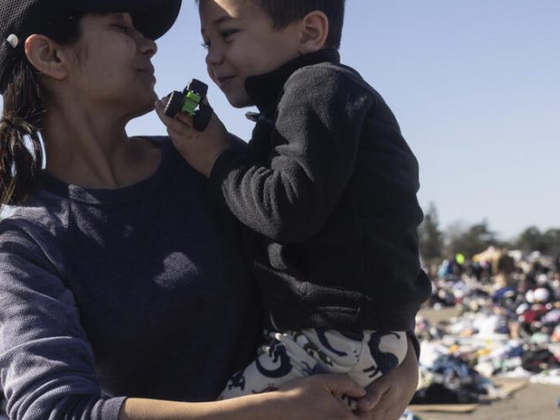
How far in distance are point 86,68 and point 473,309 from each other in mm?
21824

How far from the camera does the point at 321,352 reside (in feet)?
5.56

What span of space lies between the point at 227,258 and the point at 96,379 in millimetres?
350

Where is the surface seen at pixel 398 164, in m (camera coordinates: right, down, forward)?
(0.22, -0.09, 1.81)

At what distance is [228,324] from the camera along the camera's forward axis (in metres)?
1.74

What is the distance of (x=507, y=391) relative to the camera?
11.3 metres

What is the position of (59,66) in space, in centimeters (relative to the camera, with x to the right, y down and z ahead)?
(-42, -27, 185)

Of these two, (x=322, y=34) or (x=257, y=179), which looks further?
(x=322, y=34)

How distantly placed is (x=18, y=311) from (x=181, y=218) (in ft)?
1.17

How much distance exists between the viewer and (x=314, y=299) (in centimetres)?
169

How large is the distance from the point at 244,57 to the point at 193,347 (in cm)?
65

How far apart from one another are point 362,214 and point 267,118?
30 centimetres

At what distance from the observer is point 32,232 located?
1.67 meters

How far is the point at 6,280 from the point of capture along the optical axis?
5.30ft

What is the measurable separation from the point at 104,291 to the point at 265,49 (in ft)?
2.13

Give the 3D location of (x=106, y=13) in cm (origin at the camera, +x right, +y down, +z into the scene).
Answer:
(-33, -38, 186)

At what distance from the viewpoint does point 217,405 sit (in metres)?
1.50

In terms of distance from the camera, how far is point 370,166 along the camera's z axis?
1.76m

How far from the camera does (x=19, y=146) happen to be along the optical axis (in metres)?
1.79

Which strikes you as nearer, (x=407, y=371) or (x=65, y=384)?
(x=65, y=384)
